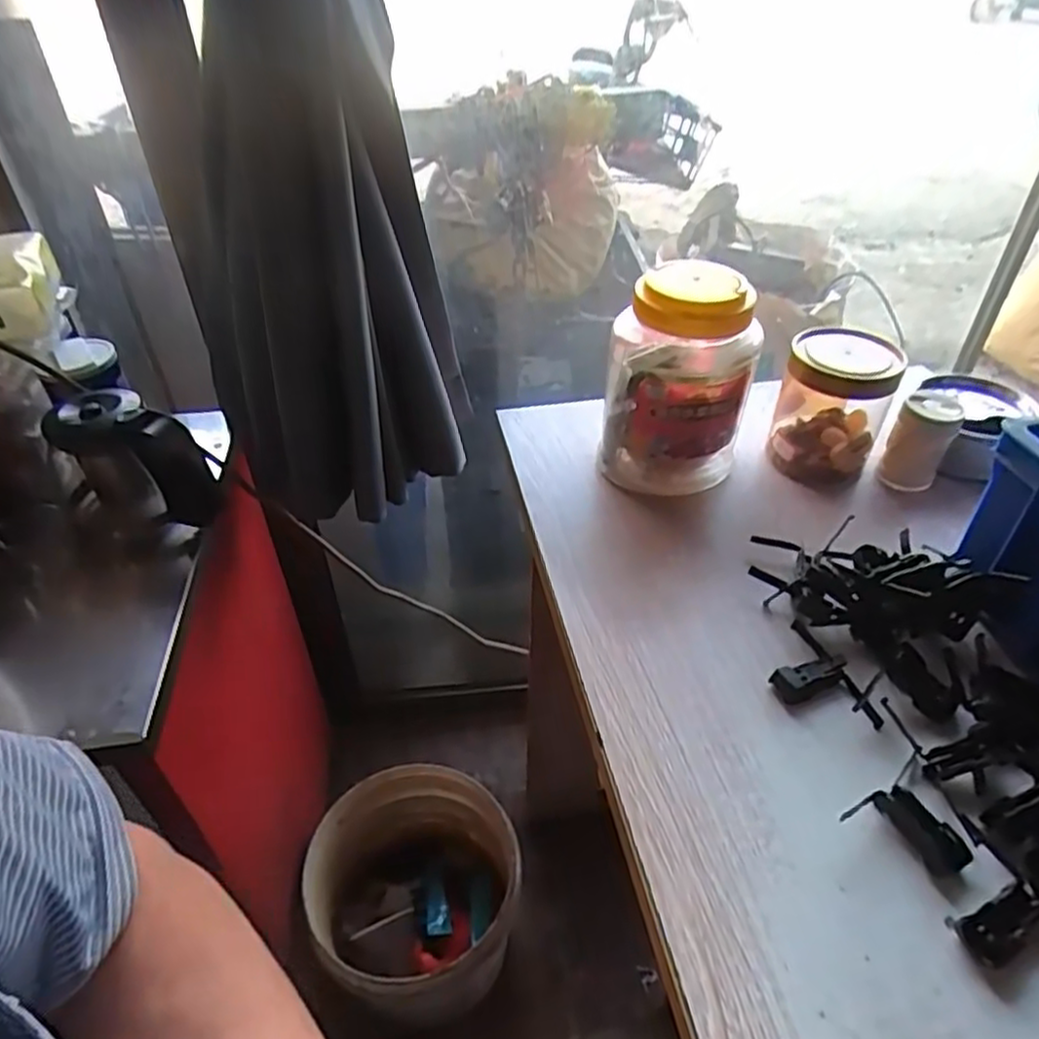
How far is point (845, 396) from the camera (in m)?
0.549
